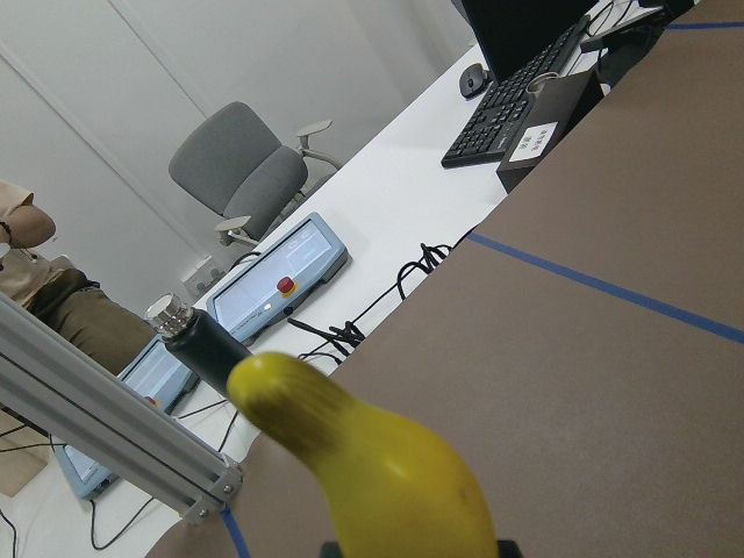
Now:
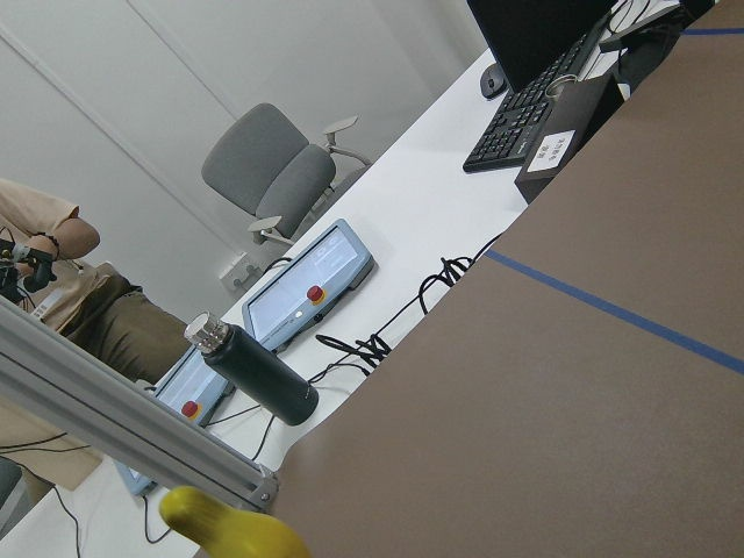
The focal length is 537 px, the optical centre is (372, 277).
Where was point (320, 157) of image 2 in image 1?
[292, 159]
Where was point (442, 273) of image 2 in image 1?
[421, 260]
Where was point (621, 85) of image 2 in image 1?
[601, 84]
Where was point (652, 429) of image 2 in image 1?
[650, 404]
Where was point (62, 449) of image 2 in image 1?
[3, 449]
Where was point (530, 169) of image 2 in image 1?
[512, 158]
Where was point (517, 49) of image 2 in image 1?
[502, 37]
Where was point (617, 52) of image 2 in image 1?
[598, 53]
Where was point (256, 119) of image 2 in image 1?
[228, 117]
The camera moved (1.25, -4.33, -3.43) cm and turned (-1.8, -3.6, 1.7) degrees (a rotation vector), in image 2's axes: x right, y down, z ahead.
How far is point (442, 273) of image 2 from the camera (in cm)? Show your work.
Same point in image 1: (421, 260)
Lens distortion: small
With the camera's turn undone = (421, 260) rotated by (1.8, 3.6, -1.7) degrees = (455, 241)
Parallax in y = 241 - 273 = -32 px
Pixels from centre = 241 - 277 = -36 px
Depth = (focal length * move down - pixels from centre * move ahead) / parallax = (537 * (-4.33) - (-36) * (-3.43)) / (-32) = (-2325.21 - 123.48) / (-32) = -2448.69 / (-32) = 76.5 cm
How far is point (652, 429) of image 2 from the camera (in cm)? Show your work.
Same point in image 1: (650, 404)
Lens distortion: small
With the camera's turn undone = (650, 404) rotated by (1.8, 3.6, -1.7) degrees = (696, 381)
Parallax in y = 381 - 429 = -48 px
Pixels from centre = 381 - 277 = 104 px
Depth = (focal length * move down - pixels from centre * move ahead) / parallax = (537 * (-4.33) - 104 * (-3.43)) / (-48) = (-2325.21 - (-356.72)) / (-48) = -1968.49 / (-48) = 41.0 cm
